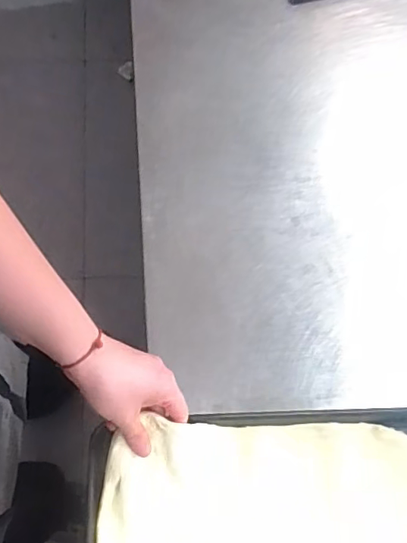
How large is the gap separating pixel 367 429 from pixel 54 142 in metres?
1.636

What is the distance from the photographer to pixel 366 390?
0.581 meters

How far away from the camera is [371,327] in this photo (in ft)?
2.012

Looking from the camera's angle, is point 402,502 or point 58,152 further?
point 58,152

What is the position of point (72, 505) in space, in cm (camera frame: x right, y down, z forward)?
(-30.2, 53.9, 115.6)

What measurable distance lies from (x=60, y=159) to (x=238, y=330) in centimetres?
149.9

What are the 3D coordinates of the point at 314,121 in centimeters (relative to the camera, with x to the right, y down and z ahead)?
(14.5, -19.6, 73.0)

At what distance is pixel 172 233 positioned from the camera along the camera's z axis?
2.162ft

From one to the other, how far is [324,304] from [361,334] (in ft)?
0.174

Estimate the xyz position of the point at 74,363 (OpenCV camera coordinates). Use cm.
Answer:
(-10.3, 7.4, 40.6)

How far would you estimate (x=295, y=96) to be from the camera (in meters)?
0.752

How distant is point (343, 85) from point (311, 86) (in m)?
0.044

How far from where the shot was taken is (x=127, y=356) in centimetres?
44.1

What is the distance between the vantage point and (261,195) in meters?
0.684

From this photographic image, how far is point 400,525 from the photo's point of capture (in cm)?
52.8

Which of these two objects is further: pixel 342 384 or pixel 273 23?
pixel 273 23

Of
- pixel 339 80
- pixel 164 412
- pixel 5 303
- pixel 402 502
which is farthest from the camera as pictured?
pixel 339 80

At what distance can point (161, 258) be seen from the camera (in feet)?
2.089

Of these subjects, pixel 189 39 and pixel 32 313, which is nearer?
pixel 32 313

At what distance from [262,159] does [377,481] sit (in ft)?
1.342

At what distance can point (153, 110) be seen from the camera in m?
0.744

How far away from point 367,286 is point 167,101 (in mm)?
371

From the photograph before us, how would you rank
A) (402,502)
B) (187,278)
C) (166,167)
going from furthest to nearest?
(166,167), (187,278), (402,502)
